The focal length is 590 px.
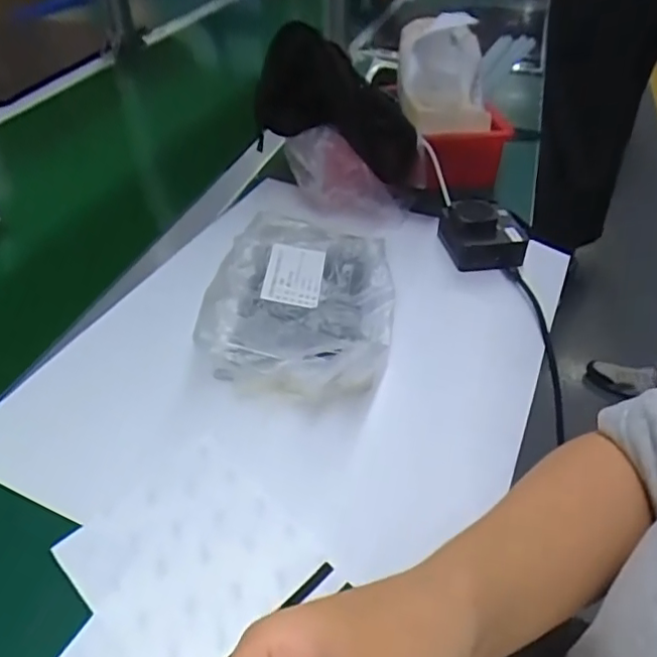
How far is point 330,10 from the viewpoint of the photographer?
1001 mm

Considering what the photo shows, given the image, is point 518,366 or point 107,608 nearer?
point 107,608

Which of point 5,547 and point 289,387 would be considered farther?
point 289,387

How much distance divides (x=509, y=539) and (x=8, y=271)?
0.69 metres

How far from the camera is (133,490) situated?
1.298 feet

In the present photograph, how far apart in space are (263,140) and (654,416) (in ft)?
1.69

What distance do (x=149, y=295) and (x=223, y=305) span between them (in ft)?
0.23

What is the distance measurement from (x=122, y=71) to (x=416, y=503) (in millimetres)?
968

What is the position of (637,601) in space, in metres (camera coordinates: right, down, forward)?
(0.133, 0.118, 0.253)

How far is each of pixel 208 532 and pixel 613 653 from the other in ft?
0.77

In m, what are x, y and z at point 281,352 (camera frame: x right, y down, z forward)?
(-0.036, 0.018, 0.453)

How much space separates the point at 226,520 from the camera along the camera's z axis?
14.95 inches

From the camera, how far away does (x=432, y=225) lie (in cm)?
65.4

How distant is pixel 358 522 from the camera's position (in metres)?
0.85

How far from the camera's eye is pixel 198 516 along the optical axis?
383mm

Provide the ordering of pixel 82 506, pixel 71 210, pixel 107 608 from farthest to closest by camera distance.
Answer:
pixel 71 210 > pixel 82 506 > pixel 107 608

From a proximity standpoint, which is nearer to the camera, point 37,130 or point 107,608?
point 107,608

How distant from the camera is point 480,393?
74.0 centimetres

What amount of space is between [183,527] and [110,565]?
0.157 ft

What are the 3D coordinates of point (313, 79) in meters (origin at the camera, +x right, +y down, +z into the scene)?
(-0.015, -0.263, 0.617)

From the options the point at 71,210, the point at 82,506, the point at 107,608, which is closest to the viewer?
the point at 107,608

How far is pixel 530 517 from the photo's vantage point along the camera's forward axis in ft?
0.90

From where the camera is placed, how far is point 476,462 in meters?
0.81
